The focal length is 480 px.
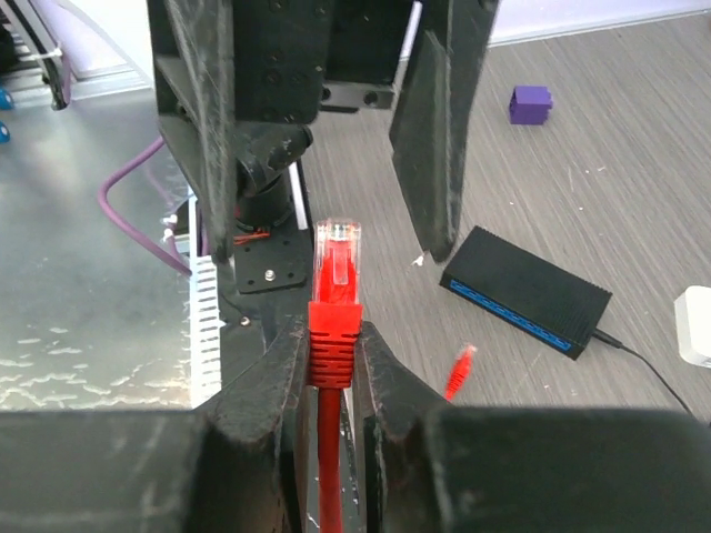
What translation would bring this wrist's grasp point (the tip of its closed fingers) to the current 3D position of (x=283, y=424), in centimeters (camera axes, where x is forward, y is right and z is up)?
(-7.9, -0.4, -0.3)

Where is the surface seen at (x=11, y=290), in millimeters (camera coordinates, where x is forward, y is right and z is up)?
(484, -356, -25)

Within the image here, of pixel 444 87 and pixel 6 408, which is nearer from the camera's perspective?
pixel 444 87

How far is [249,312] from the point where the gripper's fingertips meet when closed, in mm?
328

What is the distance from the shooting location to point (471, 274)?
453mm

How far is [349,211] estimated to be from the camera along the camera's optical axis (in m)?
0.529

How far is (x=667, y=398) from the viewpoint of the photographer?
0.413m

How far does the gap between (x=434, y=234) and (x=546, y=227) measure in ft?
1.320

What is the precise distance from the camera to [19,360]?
17.44 inches

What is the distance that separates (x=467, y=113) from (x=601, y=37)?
2.208ft

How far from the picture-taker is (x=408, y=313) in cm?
46.2

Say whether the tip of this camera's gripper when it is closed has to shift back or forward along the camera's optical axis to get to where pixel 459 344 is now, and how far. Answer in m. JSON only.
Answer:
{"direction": "forward", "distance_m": 0.294}

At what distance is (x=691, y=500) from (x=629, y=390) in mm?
451

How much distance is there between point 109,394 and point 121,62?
485 millimetres

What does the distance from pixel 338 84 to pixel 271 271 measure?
308mm

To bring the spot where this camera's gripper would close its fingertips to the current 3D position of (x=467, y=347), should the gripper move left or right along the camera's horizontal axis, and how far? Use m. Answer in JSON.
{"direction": "right", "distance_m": 0.109}

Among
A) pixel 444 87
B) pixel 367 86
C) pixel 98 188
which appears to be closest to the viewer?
pixel 444 87

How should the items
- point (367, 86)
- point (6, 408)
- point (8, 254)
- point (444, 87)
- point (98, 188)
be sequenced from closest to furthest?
point (444, 87), point (367, 86), point (6, 408), point (8, 254), point (98, 188)

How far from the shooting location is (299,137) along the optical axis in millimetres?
418

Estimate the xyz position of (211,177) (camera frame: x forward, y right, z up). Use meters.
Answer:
(0.128, -0.038, 0.024)

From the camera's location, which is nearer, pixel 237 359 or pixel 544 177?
pixel 237 359

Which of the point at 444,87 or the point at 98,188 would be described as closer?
the point at 444,87

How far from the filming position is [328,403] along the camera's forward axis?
122mm

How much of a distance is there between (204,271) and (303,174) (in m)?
0.162

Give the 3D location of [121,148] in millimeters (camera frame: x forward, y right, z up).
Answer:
(587, -290, 147)

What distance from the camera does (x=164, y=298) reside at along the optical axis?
1.557 ft

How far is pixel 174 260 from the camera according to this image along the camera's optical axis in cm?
49.1
